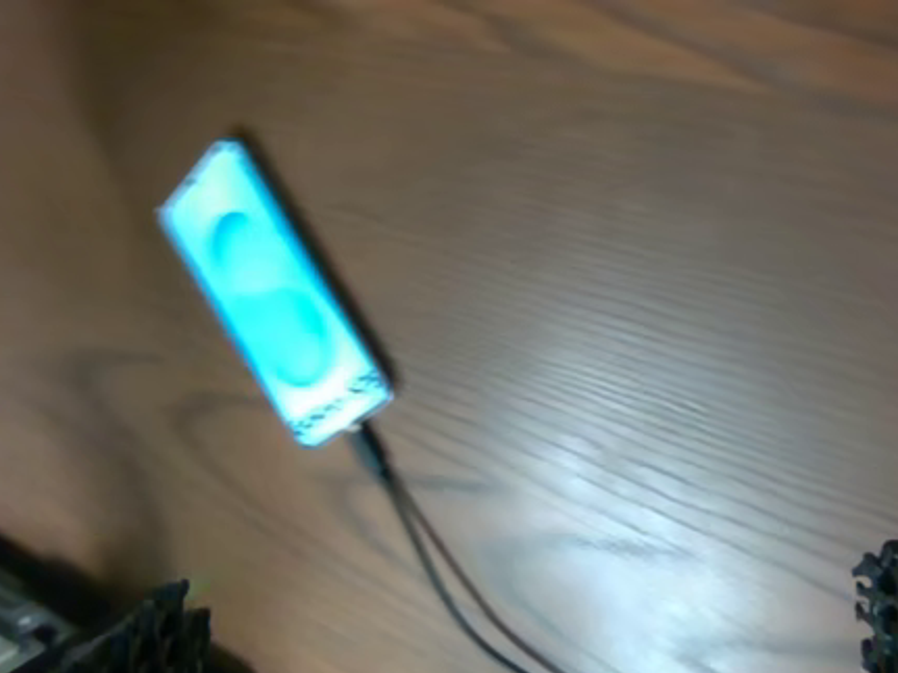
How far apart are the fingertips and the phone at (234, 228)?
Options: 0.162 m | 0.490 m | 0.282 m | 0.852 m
0.282 m
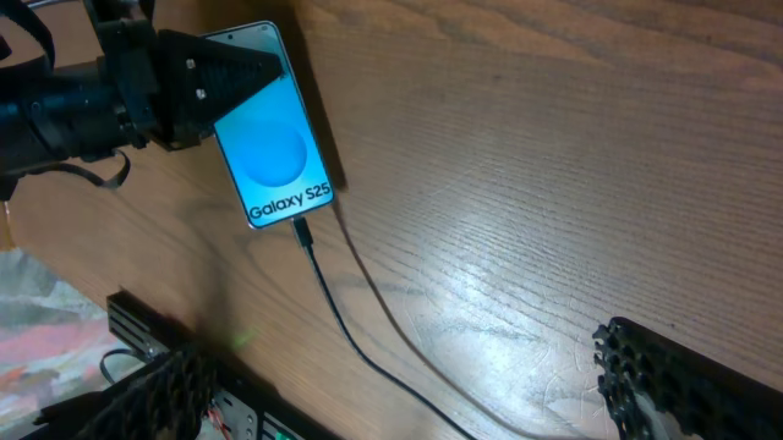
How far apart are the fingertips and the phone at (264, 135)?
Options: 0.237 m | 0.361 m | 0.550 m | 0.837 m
0.237 m
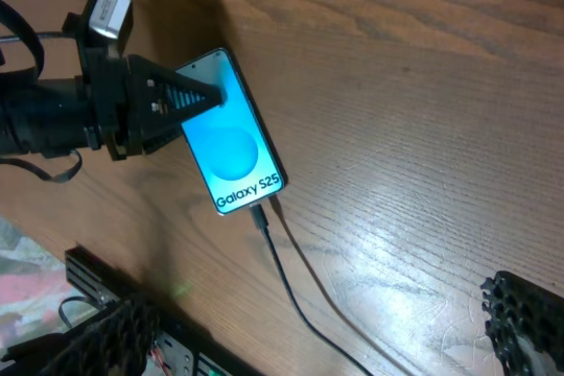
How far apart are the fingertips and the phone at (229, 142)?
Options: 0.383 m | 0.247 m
0.247 m
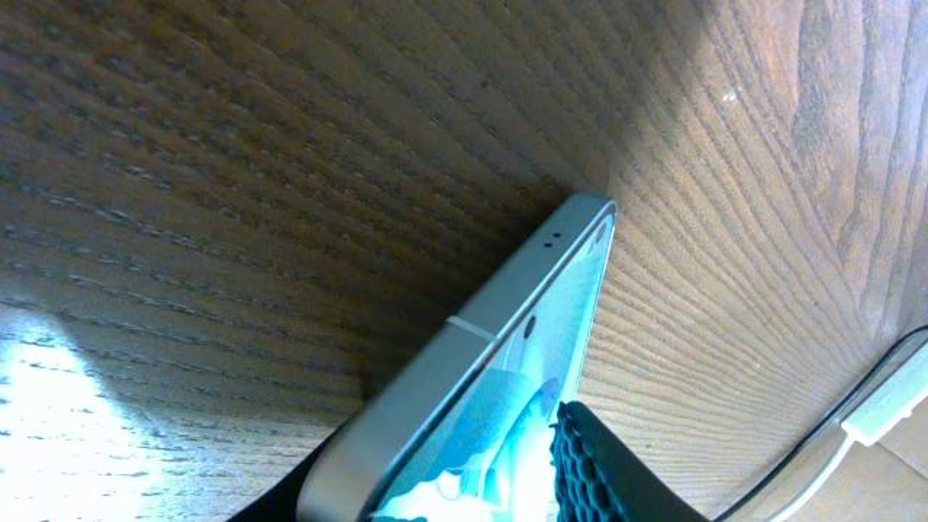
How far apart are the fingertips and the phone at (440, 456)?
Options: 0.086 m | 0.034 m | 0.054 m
0.034 m
